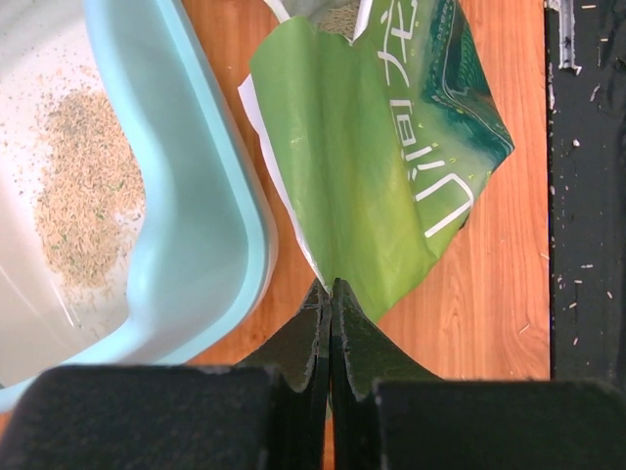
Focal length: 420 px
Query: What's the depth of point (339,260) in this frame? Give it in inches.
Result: 6.2 in
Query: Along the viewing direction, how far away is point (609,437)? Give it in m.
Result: 0.029 m
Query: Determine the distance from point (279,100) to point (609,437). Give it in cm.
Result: 12.4 cm
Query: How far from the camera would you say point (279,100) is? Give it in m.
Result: 0.134 m
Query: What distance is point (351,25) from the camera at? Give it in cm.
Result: 19.9 cm
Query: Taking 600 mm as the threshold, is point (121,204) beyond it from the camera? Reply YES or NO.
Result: NO
